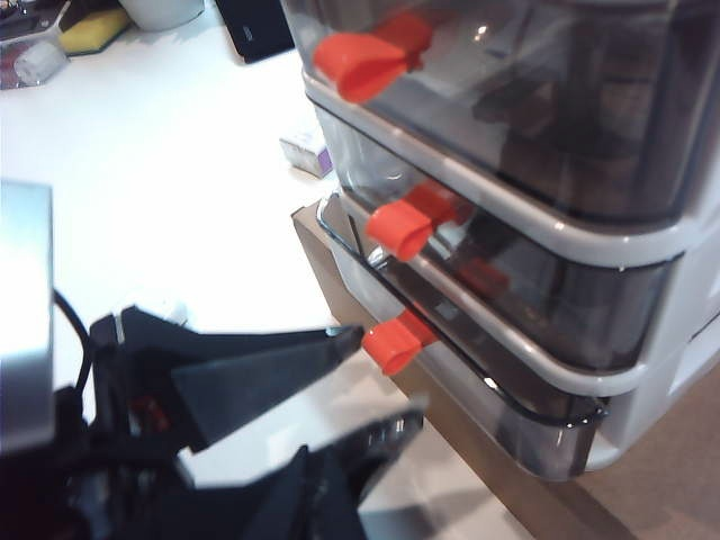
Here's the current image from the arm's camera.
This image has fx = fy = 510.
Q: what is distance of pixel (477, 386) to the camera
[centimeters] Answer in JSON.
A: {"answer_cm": 16.5}
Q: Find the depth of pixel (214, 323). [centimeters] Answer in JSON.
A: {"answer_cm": 37.2}
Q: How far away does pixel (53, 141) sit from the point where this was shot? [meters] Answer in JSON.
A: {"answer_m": 0.641}
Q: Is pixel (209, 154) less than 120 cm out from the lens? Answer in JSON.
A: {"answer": true}
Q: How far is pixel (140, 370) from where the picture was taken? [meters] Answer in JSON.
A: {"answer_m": 0.169}
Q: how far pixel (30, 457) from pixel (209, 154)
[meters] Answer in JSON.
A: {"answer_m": 0.436}
